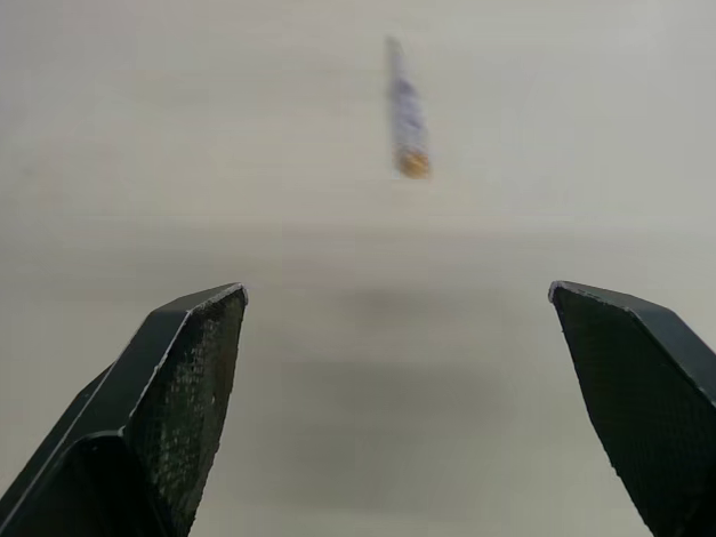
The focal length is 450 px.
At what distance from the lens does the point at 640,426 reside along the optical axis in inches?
2.78

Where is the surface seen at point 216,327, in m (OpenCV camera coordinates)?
(-0.026, 0.011, 0.081)

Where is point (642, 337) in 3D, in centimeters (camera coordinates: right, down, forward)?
(4.4, 1.1, 6.9)

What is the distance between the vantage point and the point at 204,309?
2.98 inches

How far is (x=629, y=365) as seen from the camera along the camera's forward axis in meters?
0.07

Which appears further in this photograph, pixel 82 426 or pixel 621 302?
pixel 621 302

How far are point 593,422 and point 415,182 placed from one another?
0.13m

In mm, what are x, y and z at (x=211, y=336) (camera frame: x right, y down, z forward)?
(-26, 12, 79)

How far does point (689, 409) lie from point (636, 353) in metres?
0.01

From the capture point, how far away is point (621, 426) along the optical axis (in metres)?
0.07

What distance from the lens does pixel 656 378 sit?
67 millimetres

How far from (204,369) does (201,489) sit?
0.02 metres

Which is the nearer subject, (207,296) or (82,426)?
(82,426)

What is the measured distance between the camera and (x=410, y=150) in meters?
0.21

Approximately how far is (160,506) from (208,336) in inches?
1.05

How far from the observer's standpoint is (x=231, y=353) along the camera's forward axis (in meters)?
0.09

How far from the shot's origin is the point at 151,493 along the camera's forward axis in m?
0.06

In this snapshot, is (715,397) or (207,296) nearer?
(715,397)

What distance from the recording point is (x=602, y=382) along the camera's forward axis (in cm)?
8.1

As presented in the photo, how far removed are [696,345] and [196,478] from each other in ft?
0.26

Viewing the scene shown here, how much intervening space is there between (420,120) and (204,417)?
18.8 cm
